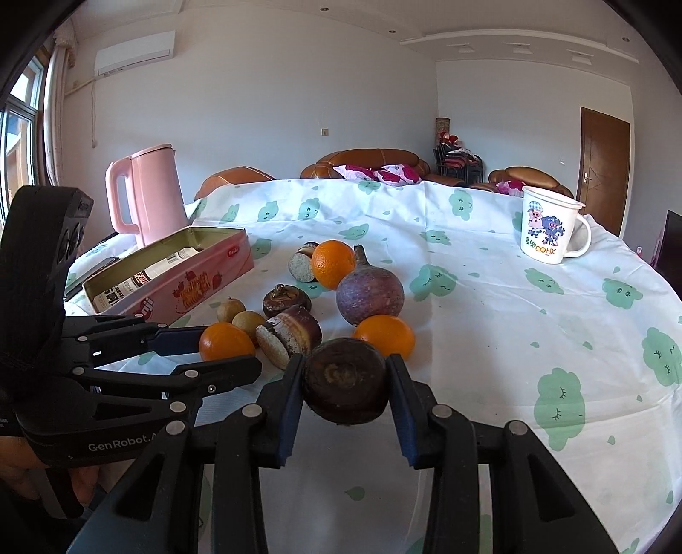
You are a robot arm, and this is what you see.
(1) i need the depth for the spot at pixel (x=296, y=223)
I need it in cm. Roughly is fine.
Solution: 44 cm.
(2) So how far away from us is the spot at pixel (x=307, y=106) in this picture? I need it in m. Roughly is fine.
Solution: 2.39 m.
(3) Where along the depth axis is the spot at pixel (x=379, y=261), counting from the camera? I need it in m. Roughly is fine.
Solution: 0.30 m.
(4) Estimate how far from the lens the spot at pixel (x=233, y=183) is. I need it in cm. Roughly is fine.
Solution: 132 cm.
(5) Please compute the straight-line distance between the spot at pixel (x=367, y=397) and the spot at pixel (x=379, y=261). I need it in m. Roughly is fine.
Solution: 0.23 m.
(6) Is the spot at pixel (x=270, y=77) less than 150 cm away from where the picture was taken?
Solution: No.
